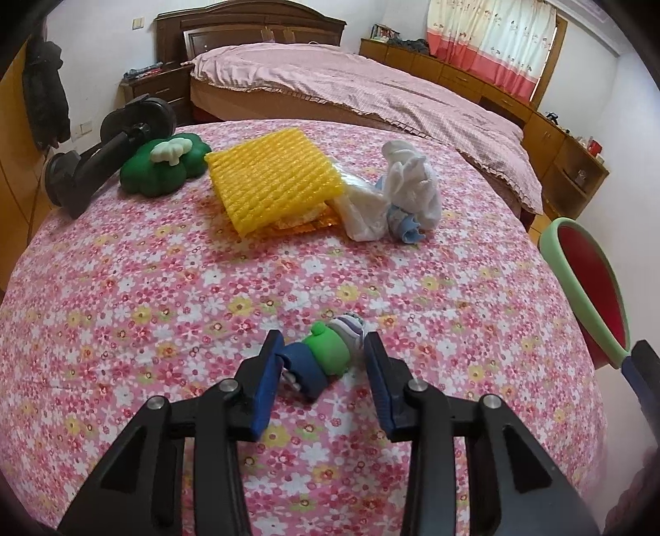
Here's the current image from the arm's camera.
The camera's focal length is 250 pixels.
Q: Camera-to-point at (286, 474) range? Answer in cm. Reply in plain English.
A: The image puts the point at (286, 474) at a depth of 8.3 cm.
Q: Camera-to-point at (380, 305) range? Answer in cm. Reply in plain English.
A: The image puts the point at (380, 305) at a depth of 14.3 cm.
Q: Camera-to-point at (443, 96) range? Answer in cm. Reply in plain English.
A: The image puts the point at (443, 96) at a depth of 115.1 cm.
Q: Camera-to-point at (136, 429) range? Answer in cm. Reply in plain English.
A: The image puts the point at (136, 429) at a depth of 4.8 cm.
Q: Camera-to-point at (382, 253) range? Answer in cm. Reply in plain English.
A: The image puts the point at (382, 253) at a depth of 16.9 cm.
